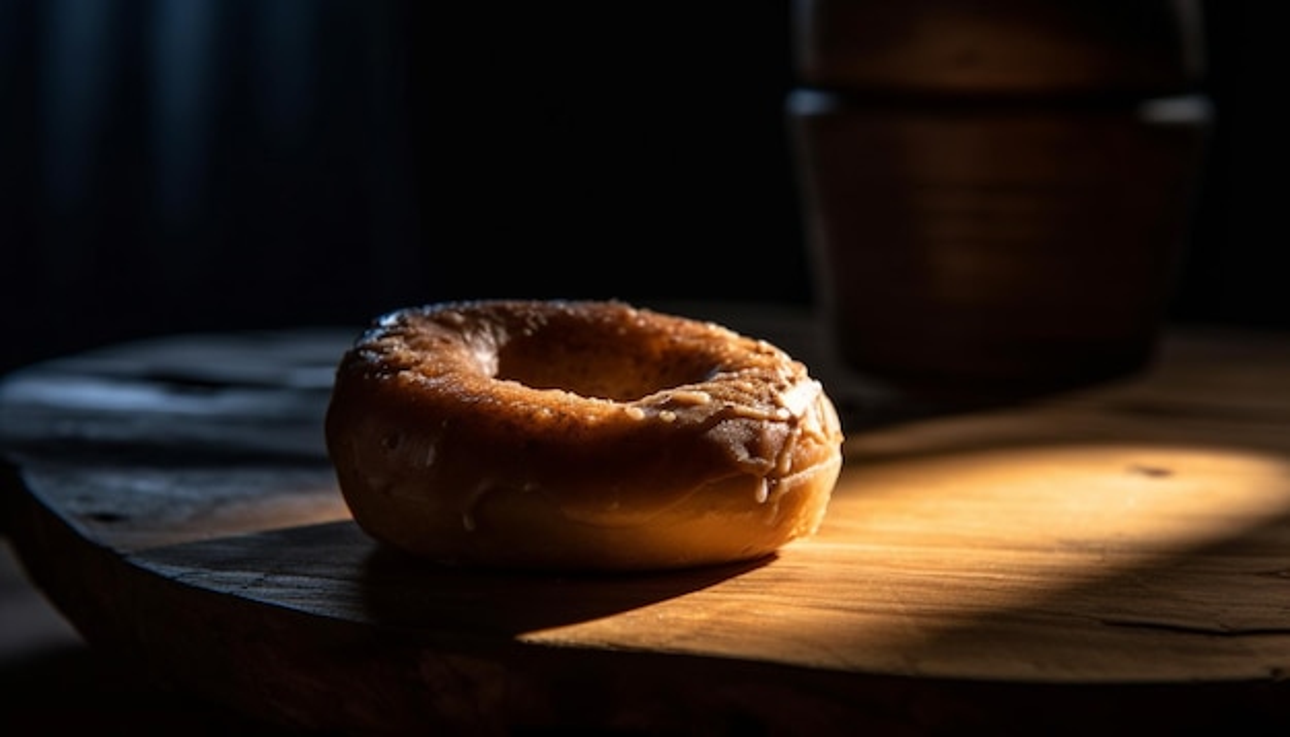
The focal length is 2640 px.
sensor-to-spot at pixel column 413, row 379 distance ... 49.8 cm
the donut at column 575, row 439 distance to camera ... 47.6 cm
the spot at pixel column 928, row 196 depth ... 69.8 cm
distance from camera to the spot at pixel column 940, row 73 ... 68.4 cm
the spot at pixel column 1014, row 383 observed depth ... 69.9 cm
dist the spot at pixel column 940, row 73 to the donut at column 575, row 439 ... 24.4 cm
